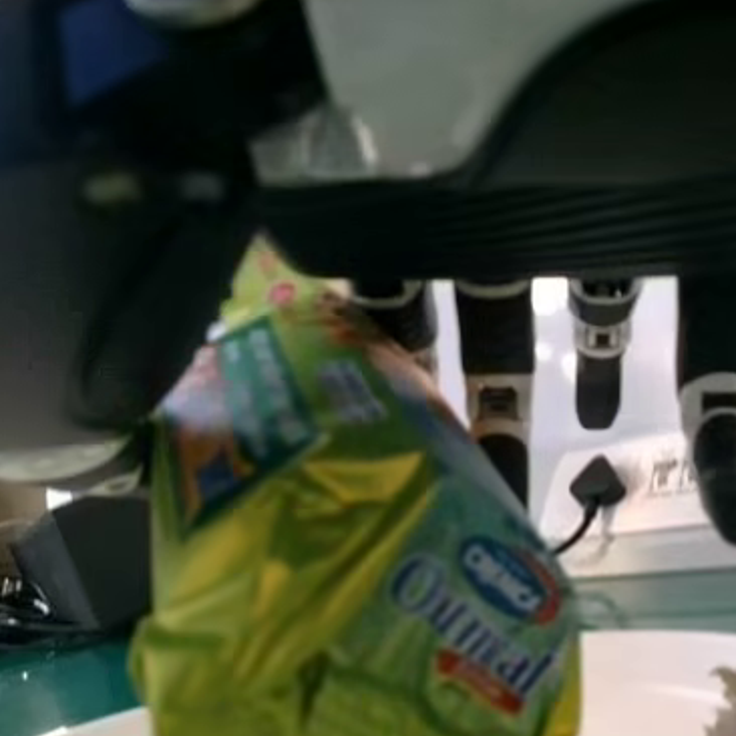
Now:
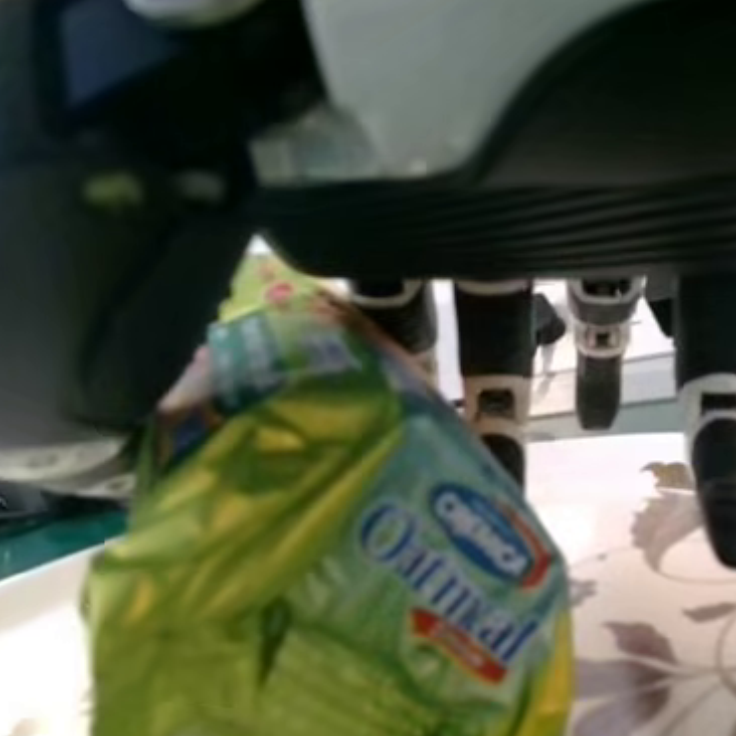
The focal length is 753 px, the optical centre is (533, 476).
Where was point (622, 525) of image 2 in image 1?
out of view
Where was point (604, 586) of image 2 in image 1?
out of view
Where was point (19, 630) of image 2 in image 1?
out of view
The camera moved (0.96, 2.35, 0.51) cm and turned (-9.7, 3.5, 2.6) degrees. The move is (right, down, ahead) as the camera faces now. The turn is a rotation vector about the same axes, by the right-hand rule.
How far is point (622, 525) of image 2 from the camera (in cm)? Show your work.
Match in image 1: out of view, so can't triangulate
Estimated depth ≈ 20.2 cm
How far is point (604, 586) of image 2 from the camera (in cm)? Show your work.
Match in image 1: out of view, so can't triangulate
Estimated depth ≈ 15.9 cm
